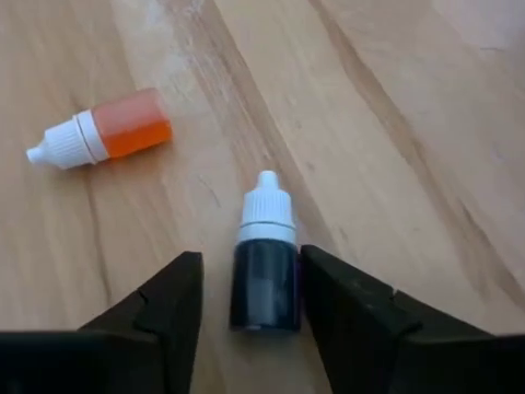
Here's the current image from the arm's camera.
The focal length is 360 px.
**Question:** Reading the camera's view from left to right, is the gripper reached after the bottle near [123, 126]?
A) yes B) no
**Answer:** A

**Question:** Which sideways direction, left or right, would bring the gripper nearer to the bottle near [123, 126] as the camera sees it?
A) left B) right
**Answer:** A

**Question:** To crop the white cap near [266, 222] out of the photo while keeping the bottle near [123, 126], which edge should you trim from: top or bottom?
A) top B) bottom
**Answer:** B

